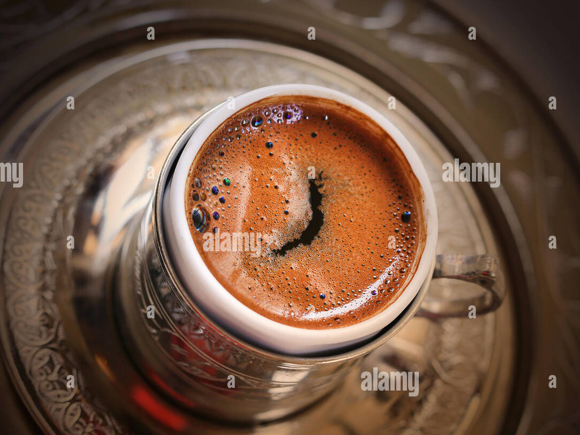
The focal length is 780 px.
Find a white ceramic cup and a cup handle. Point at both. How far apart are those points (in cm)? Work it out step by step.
White ceramic cup: at (243, 314), depth ≈ 16.7 cm
Cup handle: at (469, 274), depth ≈ 19.5 cm
Gap in the image plane ≈ 5.7 cm
Depth gap = 19.5 - 16.7 = 2.8 cm
Distance = sqrt(gap in the image plane^2 + depth gap^2) = sqrt(5.7^2 + 2.8^2) = 6.4 cm
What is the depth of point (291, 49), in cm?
25.0
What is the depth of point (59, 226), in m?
0.219
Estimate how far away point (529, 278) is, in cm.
25.2
